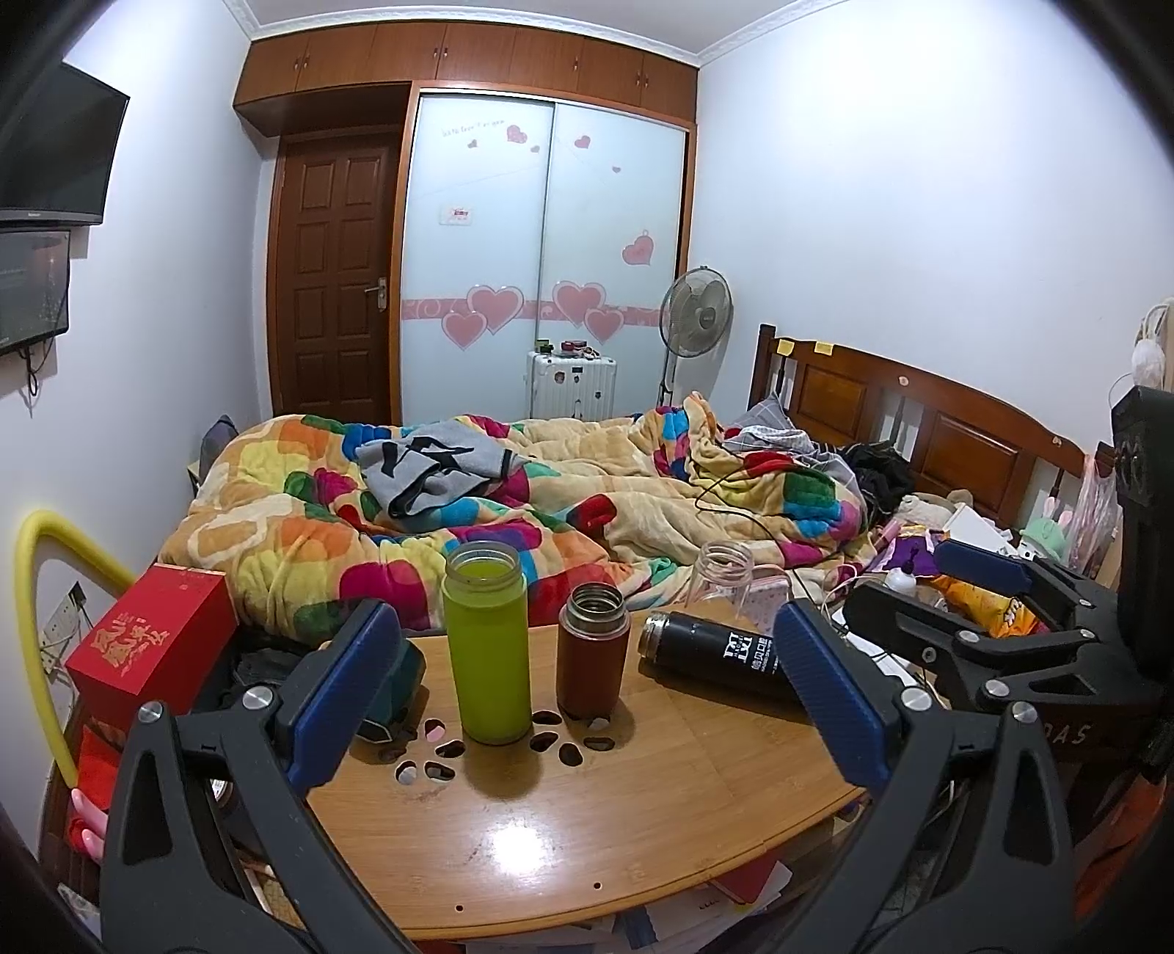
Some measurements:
> Check whether the camera can see a black flask.
yes
> Please work out how wide the brown flask at pixel (x=593, y=650) is. Give it in centimeters. No need to be exact. Spell it out.
six centimetres
> Locate a green flask with one point.
(x=489, y=643)
> Where in the image can you see a small wooden table?
(x=588, y=823)
